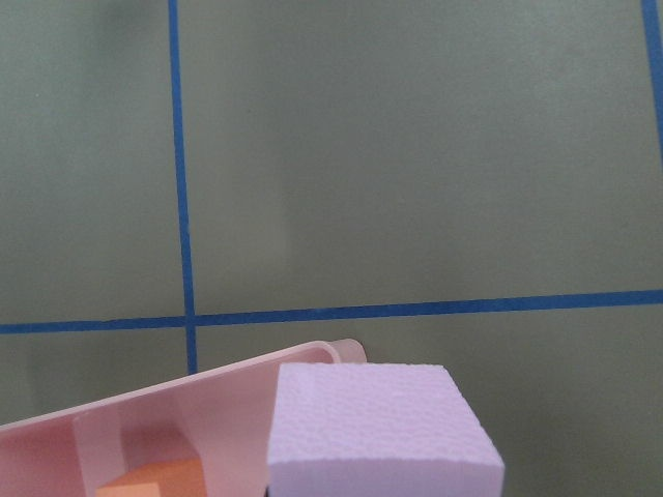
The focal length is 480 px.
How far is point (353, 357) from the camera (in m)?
0.345
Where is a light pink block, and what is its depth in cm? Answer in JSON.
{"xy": [363, 430], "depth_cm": 10.4}
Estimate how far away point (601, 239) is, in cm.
34.8
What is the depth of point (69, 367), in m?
0.475
